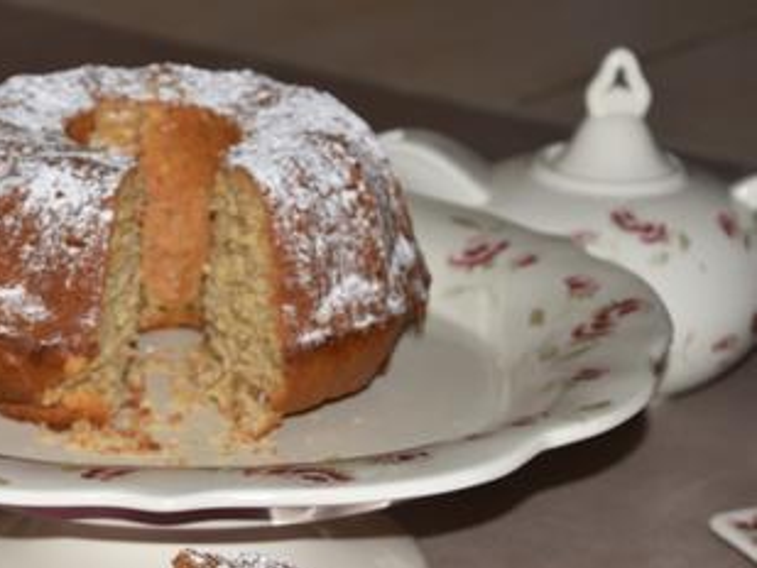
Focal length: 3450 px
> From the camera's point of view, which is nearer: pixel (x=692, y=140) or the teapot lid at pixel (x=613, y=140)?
The teapot lid at pixel (x=613, y=140) is in front.
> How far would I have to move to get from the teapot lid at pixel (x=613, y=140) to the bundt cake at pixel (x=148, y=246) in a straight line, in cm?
Close to 21.7 cm.
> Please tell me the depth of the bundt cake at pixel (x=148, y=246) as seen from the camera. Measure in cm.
130.7 cm from the camera.
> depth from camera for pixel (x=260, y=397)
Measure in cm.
That's 123.2 cm.
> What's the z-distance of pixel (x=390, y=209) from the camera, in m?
The depth is 1.259 m.
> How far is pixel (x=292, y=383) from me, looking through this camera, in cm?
122.1 cm or so.
